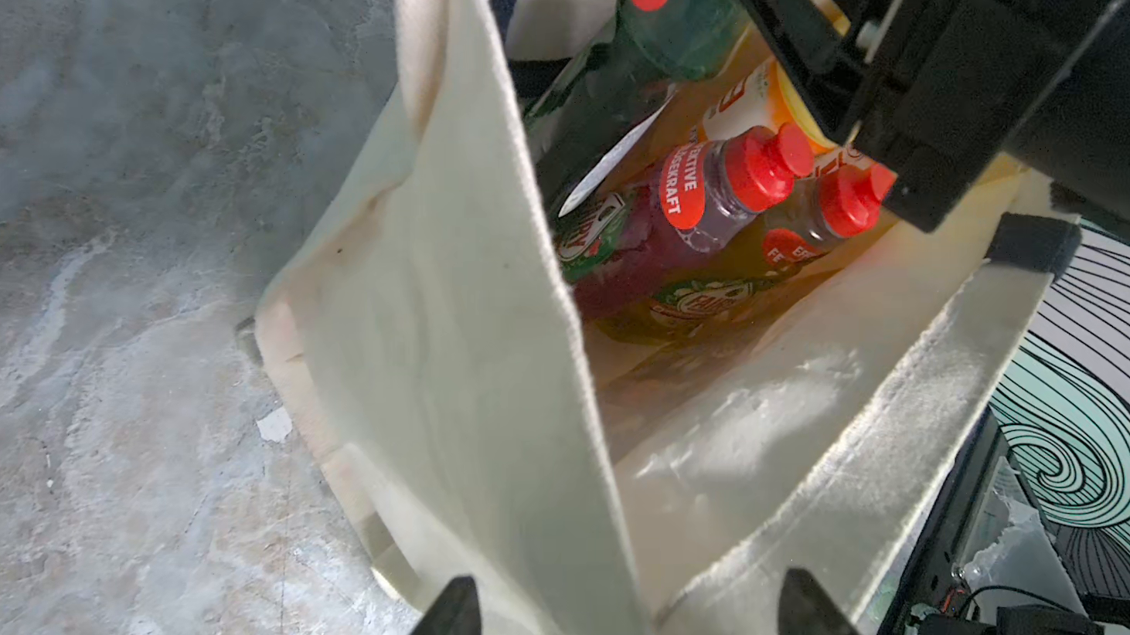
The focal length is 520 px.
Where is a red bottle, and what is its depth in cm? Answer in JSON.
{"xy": [648, 232], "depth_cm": 25.6}
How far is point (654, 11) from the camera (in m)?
0.174
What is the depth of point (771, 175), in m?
0.214
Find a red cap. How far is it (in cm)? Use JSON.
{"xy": [767, 158], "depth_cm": 21.2}
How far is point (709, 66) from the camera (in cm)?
18.7
